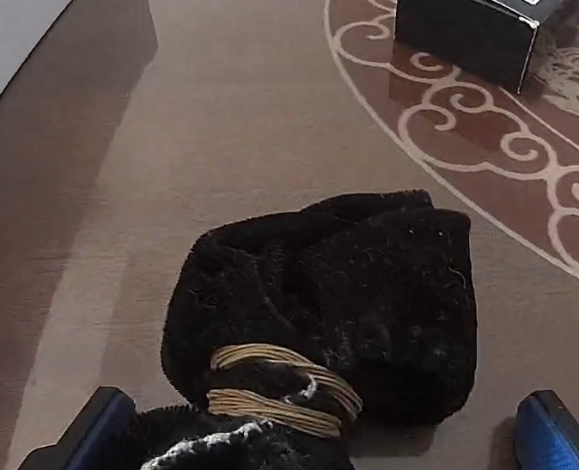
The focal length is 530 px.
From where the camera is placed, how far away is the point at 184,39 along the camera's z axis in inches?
8.56

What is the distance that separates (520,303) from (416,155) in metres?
0.06

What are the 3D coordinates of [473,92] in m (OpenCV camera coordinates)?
(0.069, -0.055, 0.187)

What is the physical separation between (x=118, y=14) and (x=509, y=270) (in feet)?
0.70

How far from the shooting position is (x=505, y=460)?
0.358ft

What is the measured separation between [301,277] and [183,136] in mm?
94

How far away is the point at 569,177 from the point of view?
6.31 inches

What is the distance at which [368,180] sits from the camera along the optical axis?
162 millimetres

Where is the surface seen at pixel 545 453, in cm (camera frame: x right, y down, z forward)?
(5.1, 4.4, 9.2)

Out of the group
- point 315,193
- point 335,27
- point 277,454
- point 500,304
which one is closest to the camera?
point 277,454

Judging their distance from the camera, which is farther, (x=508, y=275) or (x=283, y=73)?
(x=283, y=73)

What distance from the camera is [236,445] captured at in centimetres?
7.9

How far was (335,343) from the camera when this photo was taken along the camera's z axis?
0.10 m

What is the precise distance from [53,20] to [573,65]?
0.820 feet

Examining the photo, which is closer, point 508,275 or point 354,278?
point 354,278

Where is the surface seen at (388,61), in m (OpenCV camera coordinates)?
(0.039, -0.069, 0.200)

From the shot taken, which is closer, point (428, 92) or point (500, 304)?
point (500, 304)

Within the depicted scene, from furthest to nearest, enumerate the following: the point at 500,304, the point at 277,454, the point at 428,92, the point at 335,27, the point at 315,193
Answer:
the point at 335,27, the point at 428,92, the point at 315,193, the point at 500,304, the point at 277,454

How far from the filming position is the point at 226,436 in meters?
0.08

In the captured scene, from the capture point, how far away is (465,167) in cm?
16.4

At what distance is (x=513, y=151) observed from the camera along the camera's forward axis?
168 millimetres

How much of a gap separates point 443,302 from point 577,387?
54 mm

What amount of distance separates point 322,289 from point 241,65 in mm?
129
